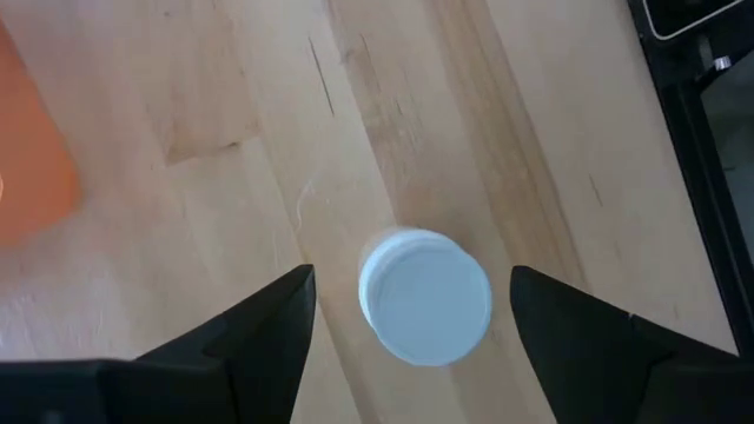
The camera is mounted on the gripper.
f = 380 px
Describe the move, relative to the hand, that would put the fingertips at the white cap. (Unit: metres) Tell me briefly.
Travel 0.003m right, 0.005m down and 0.001m forward.
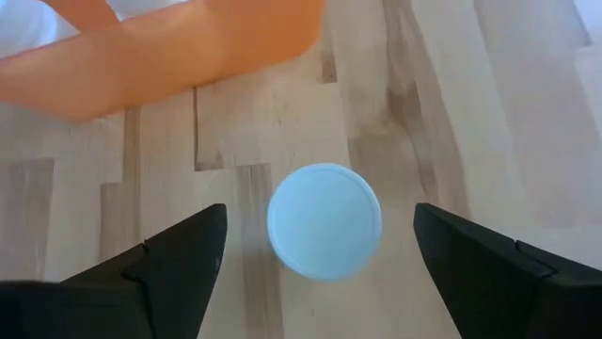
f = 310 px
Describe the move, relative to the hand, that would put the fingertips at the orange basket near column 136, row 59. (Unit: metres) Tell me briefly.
Travel 0.087m left, 0.053m up and 0.054m forward.
